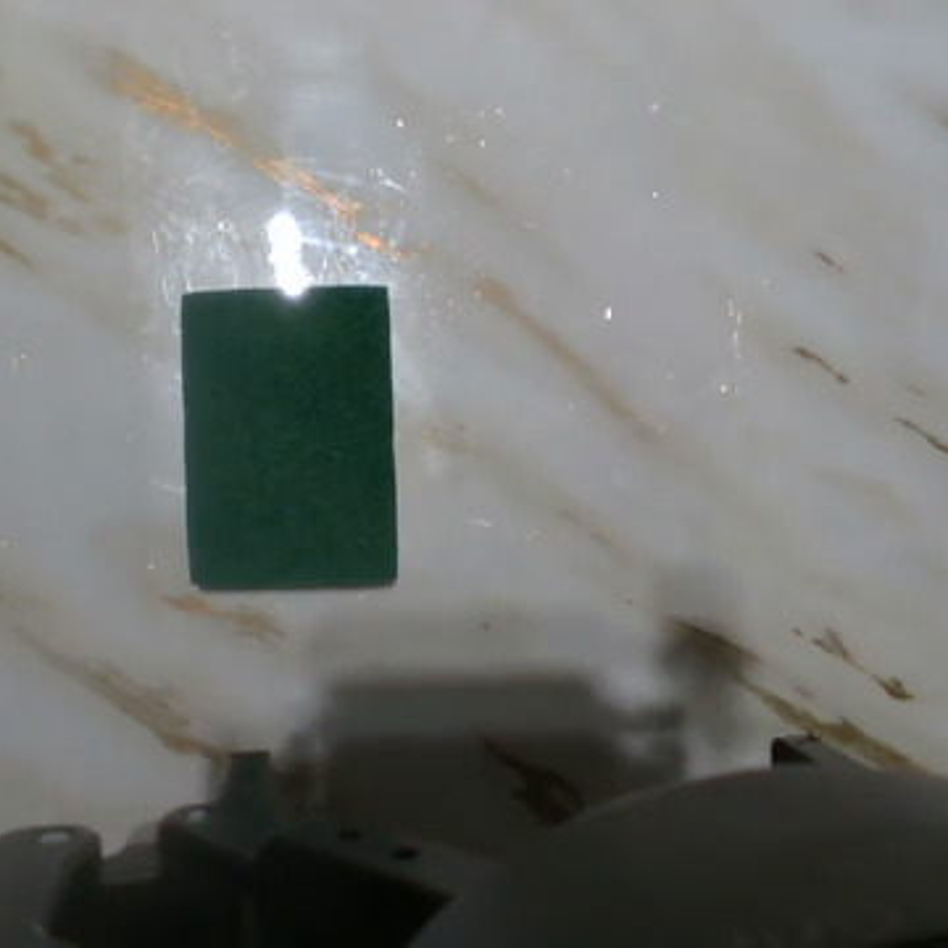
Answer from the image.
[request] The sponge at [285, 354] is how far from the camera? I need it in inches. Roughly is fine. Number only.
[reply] 16
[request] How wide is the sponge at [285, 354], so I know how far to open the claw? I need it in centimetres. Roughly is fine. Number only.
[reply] 7
